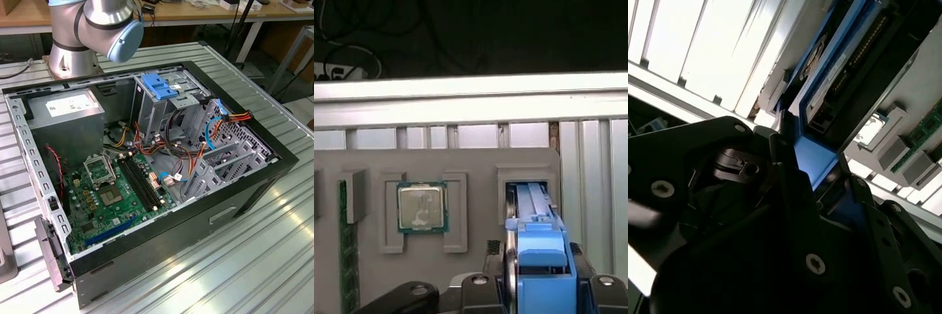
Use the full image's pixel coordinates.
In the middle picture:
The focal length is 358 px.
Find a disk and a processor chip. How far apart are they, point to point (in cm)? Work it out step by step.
Disk: pixel (532, 207), depth ~ 18.4 cm
Processor chip: pixel (422, 209), depth ~ 26.1 cm
Difference in the image plane ~ 7.8 cm
Depth difference = 26.1 - 18.4 = 7.7 cm
Total distance = sqrt(difference in the image plane**2 + depth difference**2) = sqrt(7.8**2 + 7.7**2) = 11.0 cm
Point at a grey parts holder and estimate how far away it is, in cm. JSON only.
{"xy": [468, 162], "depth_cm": 27.4}
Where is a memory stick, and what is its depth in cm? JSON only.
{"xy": [347, 247], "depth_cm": 25.5}
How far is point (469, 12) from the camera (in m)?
1.105
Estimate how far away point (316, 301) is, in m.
0.270
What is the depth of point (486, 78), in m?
0.282
